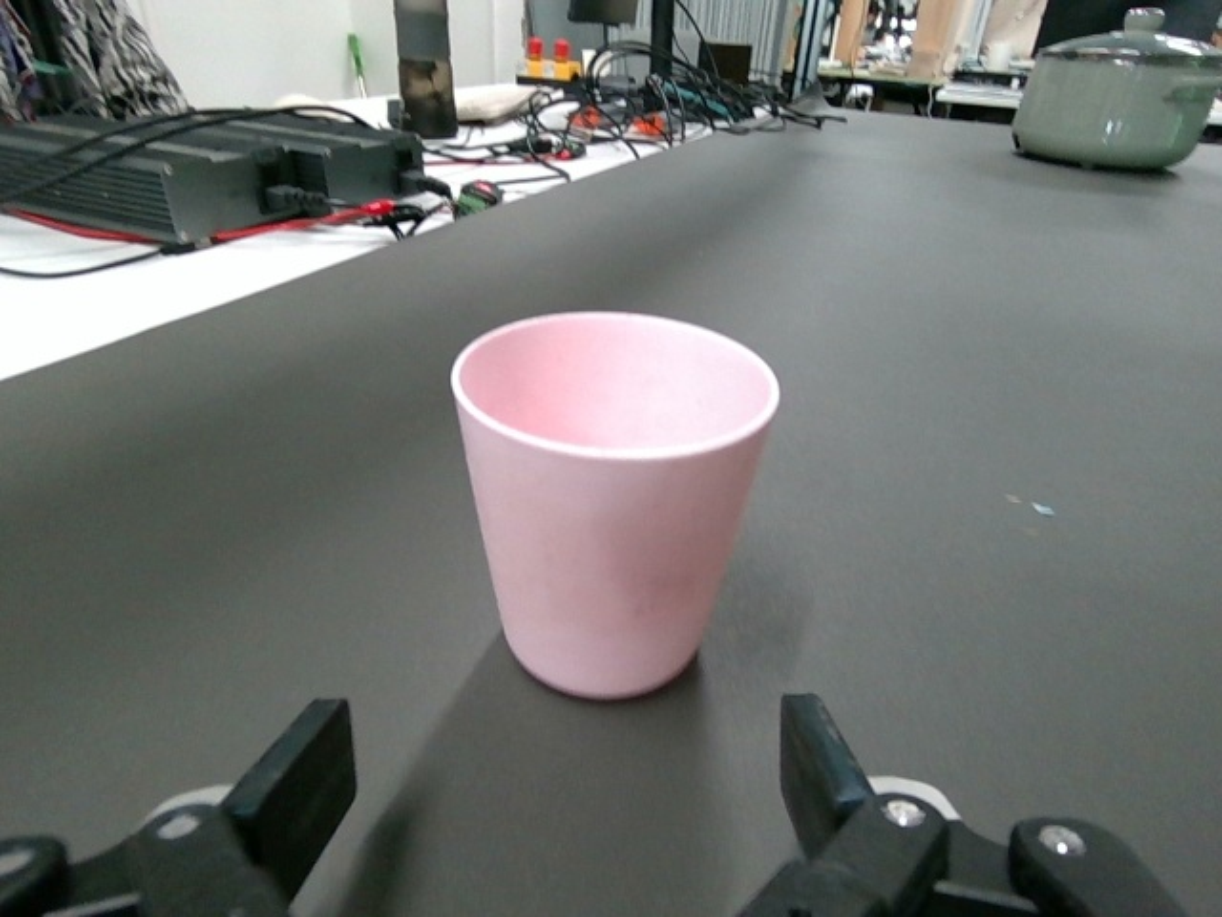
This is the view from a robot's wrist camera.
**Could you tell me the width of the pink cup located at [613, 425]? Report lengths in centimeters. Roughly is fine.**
6

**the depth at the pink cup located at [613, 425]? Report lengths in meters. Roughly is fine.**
0.21

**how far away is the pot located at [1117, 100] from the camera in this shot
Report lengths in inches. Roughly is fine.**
39

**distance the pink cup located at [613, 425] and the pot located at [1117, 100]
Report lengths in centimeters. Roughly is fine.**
114

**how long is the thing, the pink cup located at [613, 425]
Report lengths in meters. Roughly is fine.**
0.10

